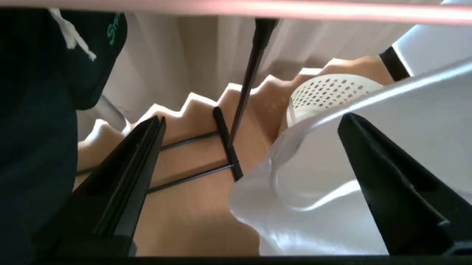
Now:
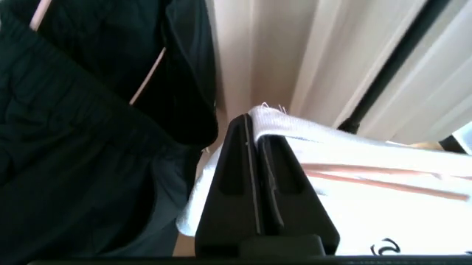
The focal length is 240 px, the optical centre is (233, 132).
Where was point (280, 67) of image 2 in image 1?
out of view
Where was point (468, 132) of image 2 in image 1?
[405, 42]
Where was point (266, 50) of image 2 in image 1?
out of view
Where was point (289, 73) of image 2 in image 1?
out of view
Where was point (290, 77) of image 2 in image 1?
out of view
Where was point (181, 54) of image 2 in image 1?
out of view
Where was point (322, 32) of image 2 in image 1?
out of view
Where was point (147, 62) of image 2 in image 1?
out of view
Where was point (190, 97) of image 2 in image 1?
out of view
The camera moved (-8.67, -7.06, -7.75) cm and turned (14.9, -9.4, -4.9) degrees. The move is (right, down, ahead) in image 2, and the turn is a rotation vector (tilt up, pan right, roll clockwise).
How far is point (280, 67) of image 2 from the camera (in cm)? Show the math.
In image 1: out of view, so can't triangulate
Estimated depth: about 63.0 cm
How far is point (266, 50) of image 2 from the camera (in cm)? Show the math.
In image 1: out of view, so can't triangulate
Estimated depth: about 58.3 cm
